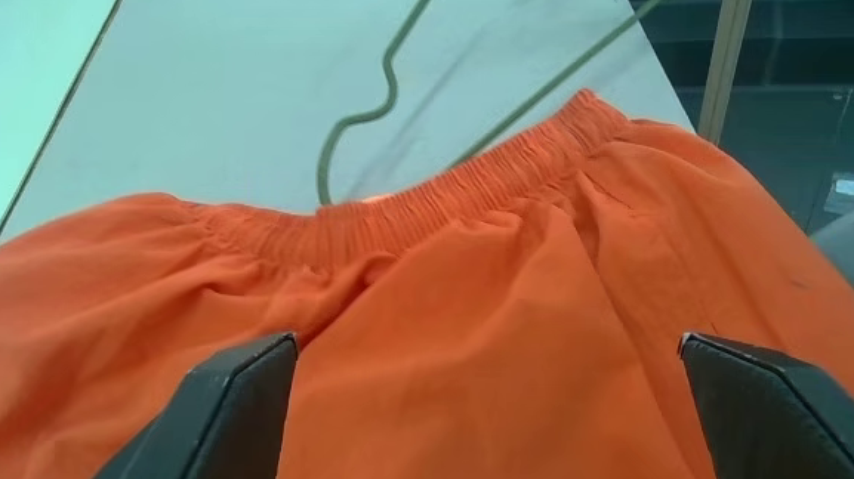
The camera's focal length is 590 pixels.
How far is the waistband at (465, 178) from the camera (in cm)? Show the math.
True size ≈ 17.2 cm
Opposite edges: (230, 247), (614, 135)
Size in the image = sqrt((614 - 230)^2 + (247 - 135)^2) = 400 px
Distance = focal length * true size / size in the image = 590 * 17.2 / 400 = 25.4 cm
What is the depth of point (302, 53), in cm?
38.6
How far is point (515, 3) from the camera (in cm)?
36.7
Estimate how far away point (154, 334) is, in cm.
21.6
